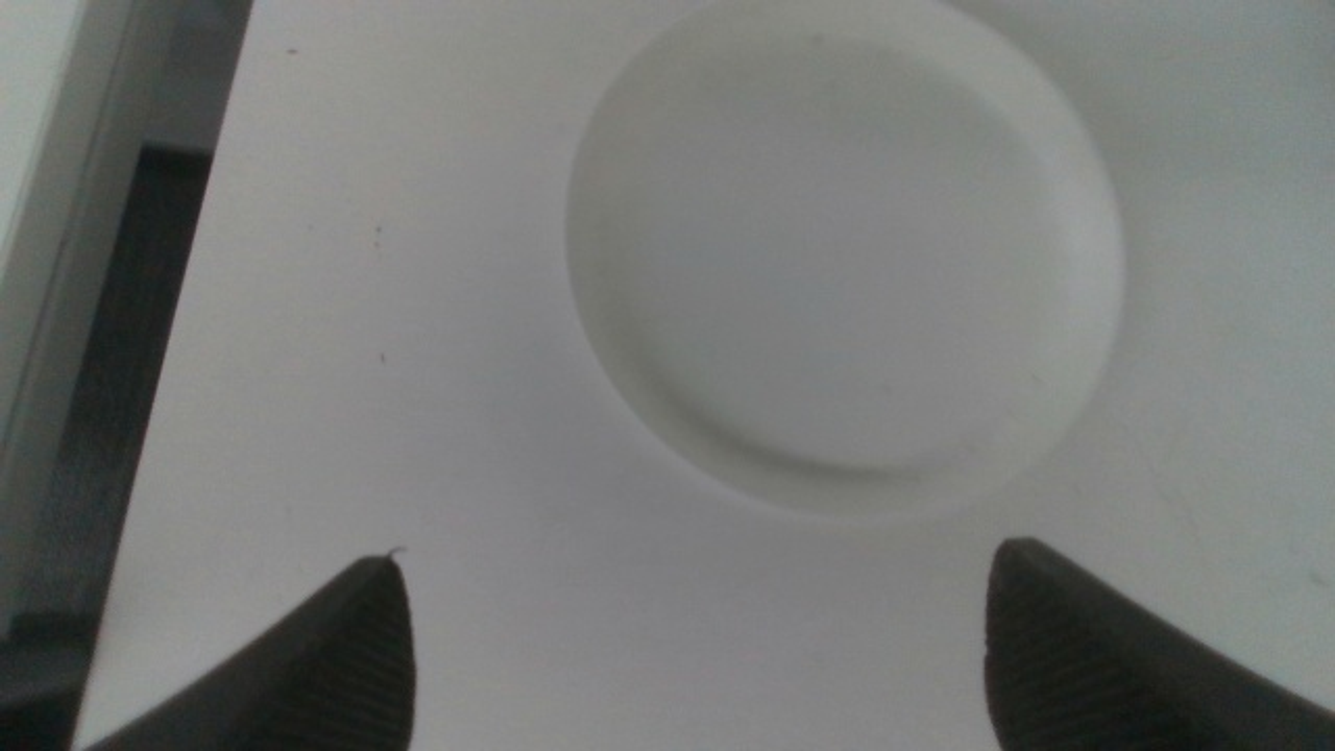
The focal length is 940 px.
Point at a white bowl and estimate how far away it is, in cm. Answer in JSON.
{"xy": [845, 251], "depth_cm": 33.2}
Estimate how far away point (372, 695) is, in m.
0.104
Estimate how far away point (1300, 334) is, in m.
0.339
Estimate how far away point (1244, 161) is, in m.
0.355
